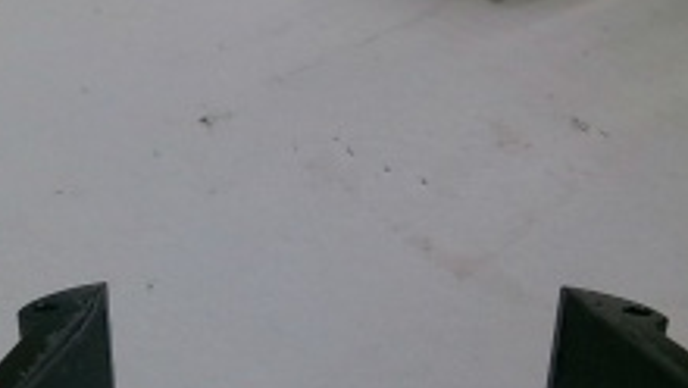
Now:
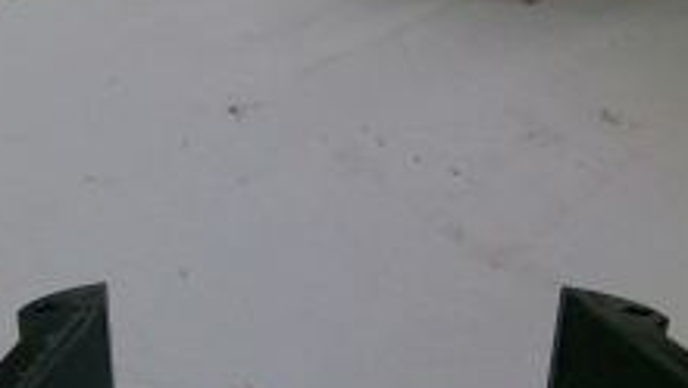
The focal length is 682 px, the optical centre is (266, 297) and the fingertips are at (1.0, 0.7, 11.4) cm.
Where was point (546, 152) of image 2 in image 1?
[516, 160]
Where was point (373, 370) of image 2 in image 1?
[338, 384]
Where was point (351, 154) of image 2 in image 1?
[321, 164]
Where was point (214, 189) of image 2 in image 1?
[183, 201]
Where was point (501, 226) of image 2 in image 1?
[469, 237]
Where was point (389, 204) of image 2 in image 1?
[358, 215]
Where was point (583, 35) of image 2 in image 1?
[554, 42]
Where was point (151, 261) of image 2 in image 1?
[118, 274]
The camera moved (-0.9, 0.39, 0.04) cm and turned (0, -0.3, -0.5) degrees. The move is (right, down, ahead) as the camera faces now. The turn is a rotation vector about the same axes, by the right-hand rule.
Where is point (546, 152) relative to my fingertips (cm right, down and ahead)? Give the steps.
Match in image 1: (516, 160)
Lens distortion: small
Without the rotation = (516, 160) rotated by (0, 0.3, 0.5) degrees = (521, 162)
Disparity in x = 521 - 546 = -25 px
Pixels from centre = 521 - 266 = 255 px
Depth = (focal length × move right - pixels from centre × move ahead) / disparity = (682 × (-0.9) - 255 × 0.04) / (-25) = (-613.8 - 10.2) / (-25) = -624 / (-25) = 25.0 cm
Right of the camera ≈ 10.4 cm
Down from the camera ≈ -5.4 cm
Offset = (right, down, depth) - fingertips = (10.4, -5.4, 25.0) - (1.0, 0.7, 11.4) = (9.4, -6.1, 13.6) cm
Is that point where the fingertips would close? no
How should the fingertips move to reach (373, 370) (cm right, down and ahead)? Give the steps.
Match in image 1: (338, 384)
Lens distortion: small
Without the rotation = (338, 384) rotated by (0, 0.3, 0.5) degrees = (341, 385)
Disparity in x = 341 - 373 = -32 px
Pixels from centre = 341 - 266 = 75 px
Depth = (focal length × move right - pixels from centre × move ahead) / disparity = (682 × (-0.9) - 75 × 0.04) / (-32) = (-613.8 - 3) / (-32) = -616.8 / (-32) = 19.3 cm
Right of the camera = (x - centre x) × depth / focal length = (373 - 266) × 19.3 / 682 = 3.0 cm
Down from the camera = (y - centre y) × depth / focal length = (370 - 297) × 19.3 / 682 = 2.1 cm
Offset = (right, down, depth) - fingertips = (3.0, 2.1, 19.3) - (1.0, 0.7, 11.4) = (2.0, 1.4, 7.9) cm
Is that point where the fingertips would close? no
